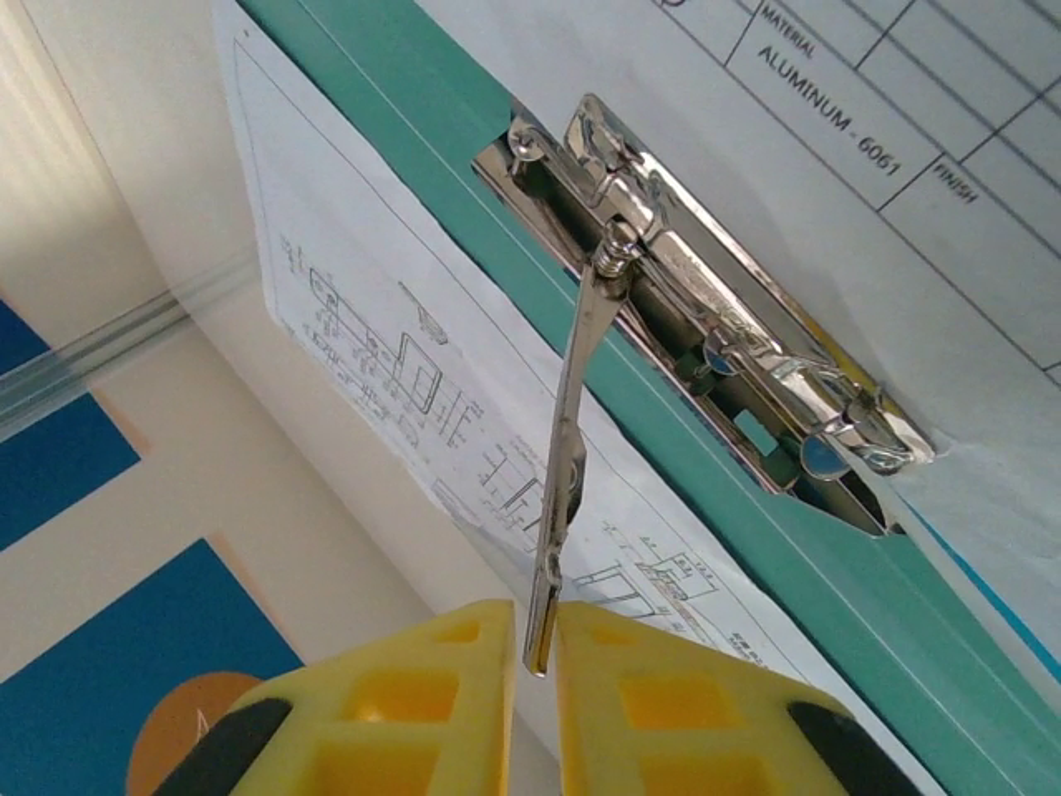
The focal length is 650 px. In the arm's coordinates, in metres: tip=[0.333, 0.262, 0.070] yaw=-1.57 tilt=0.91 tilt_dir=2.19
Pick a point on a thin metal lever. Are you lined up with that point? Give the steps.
Thin metal lever: pixel (605, 274)
Where the gripper would land if lowered vertically: (763, 410)
Gap right in the picture ~ -0.035 m
Gap up in the picture ~ 0.012 m
Picture right, in the arm's axes = (cos(yaw), sin(yaw)) = (cos(-1.57), sin(-1.57)) = (0.001, -1.000)
Picture up, in the arm's axes = (-sin(yaw), cos(yaw)) = (1.000, 0.001)
Move = gap right * picture right + gap up * picture up = -0.035 * (0.001, -1.000) + 0.012 * (1.000, 0.001) = (0.012, 0.035) m
New position = tip + move = (0.333, 0.262) + (0.012, 0.035) = (0.345, 0.297) m
Distance to move = sqrt(0.012**2 + 0.035**2) = 0.037 m
Lined up (within 0.02 m)? 0.037 >= 0.02, so no
